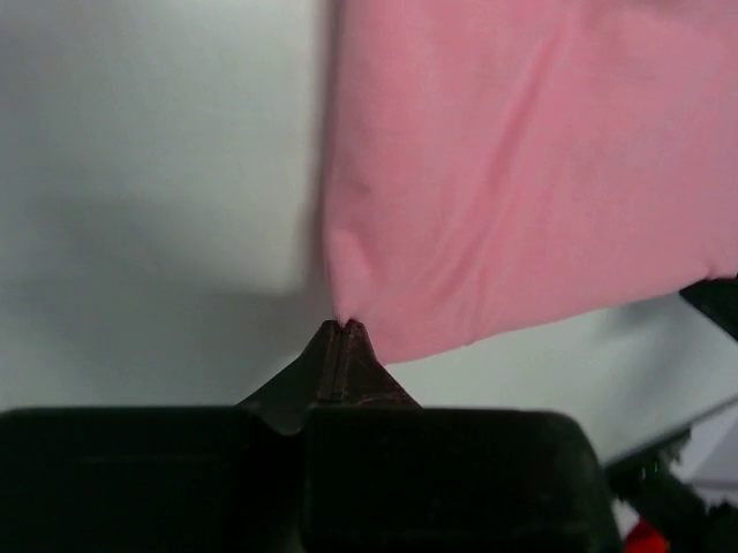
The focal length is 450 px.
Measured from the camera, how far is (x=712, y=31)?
17.7cm

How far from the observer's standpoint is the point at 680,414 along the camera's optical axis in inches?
19.17

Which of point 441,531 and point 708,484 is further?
point 708,484

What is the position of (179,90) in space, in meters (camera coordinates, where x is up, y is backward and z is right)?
(0.044, -0.104, -0.042)

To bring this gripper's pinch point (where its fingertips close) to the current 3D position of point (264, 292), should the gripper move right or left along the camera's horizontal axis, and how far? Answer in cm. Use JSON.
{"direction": "left", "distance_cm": 2.5}

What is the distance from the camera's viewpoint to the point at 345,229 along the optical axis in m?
0.14

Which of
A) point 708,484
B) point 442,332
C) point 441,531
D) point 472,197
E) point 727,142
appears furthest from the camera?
point 708,484

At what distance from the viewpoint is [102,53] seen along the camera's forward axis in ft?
0.31

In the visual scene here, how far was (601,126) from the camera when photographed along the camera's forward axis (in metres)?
0.18

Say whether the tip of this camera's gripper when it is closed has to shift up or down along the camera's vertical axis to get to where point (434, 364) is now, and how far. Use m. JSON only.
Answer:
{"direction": "down", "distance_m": 0.022}

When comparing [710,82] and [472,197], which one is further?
[710,82]

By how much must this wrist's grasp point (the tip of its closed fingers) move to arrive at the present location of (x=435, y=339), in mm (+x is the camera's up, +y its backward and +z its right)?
(-7, -33, 35)

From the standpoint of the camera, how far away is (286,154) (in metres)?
0.12

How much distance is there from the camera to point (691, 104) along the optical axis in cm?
19.3

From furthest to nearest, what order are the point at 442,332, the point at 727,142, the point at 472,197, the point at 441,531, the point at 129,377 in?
the point at 727,142, the point at 442,332, the point at 472,197, the point at 129,377, the point at 441,531

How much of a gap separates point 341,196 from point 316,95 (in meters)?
0.03

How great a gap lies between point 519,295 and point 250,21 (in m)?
0.15

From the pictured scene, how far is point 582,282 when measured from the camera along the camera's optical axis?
214mm

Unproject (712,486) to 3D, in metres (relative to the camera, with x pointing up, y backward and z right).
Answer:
(-0.319, -0.695, 0.545)

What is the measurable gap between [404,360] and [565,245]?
89 mm

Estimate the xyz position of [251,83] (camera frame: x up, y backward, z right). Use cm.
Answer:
(4.9, -11.1, -2.7)

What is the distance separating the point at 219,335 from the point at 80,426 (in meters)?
0.11

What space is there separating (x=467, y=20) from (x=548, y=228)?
9.4cm

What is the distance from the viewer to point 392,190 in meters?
0.14

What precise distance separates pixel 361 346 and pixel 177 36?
84 mm

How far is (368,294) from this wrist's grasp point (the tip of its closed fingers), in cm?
1.6

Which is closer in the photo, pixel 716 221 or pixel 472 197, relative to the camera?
pixel 472 197
